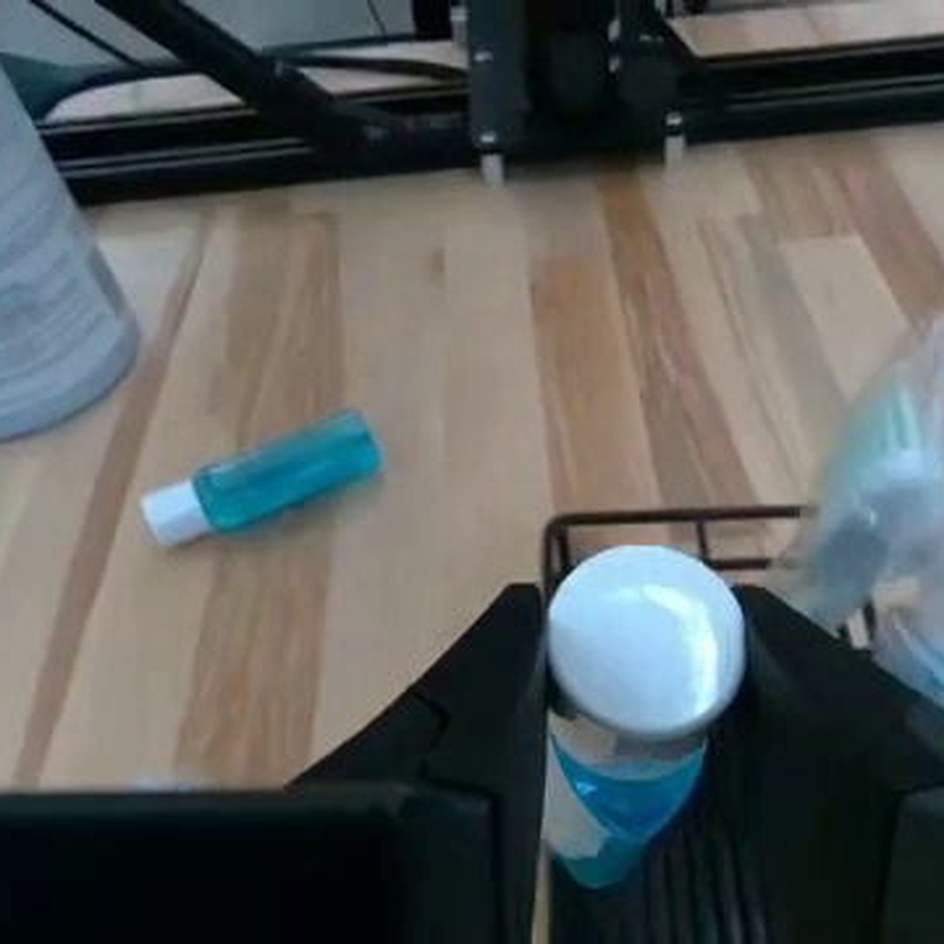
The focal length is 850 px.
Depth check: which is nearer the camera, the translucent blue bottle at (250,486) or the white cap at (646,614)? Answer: The white cap
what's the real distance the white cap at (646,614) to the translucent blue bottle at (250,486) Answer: About 27 cm
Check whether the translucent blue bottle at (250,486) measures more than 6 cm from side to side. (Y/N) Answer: N
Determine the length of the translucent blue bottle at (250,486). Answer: About 9 cm
